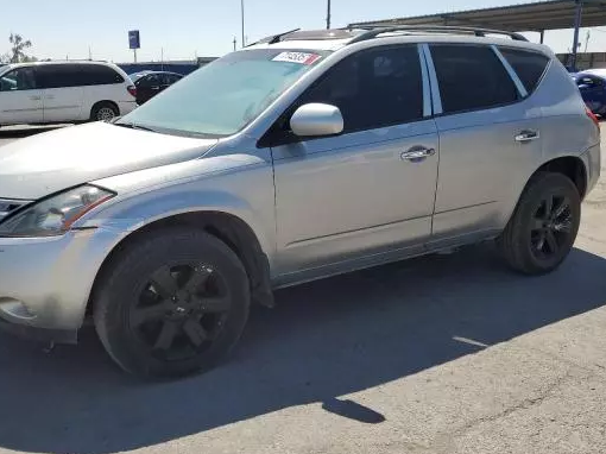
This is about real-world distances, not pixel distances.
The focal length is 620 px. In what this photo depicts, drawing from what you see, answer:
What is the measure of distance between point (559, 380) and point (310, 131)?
5.99 ft

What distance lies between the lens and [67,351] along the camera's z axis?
348cm

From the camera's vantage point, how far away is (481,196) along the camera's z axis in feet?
14.2

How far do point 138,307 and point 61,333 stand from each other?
0.38 metres

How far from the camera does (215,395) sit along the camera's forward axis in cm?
307

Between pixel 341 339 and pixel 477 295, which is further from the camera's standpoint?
pixel 477 295

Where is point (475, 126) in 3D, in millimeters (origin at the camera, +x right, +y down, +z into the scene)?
(1148, -669, 4175)

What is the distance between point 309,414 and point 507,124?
256 cm

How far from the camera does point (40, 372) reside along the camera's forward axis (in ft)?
10.6

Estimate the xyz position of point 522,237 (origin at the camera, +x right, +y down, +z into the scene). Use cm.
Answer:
(163, 7, 469)

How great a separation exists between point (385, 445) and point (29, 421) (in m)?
1.61

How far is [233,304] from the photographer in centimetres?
328

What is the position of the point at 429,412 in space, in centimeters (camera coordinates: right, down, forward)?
(59, 87, 295)

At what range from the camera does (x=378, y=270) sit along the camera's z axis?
4.98 m

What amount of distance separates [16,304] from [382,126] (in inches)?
89.5

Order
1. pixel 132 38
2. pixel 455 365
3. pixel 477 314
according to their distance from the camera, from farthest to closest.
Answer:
pixel 132 38 > pixel 477 314 > pixel 455 365

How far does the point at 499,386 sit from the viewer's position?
3.20m

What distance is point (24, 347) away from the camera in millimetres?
3506

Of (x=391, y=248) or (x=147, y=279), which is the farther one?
(x=391, y=248)

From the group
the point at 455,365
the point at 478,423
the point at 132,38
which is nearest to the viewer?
the point at 478,423

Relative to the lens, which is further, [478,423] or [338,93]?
[338,93]

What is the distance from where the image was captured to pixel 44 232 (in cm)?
281

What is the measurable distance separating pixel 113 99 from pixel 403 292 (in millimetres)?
12985
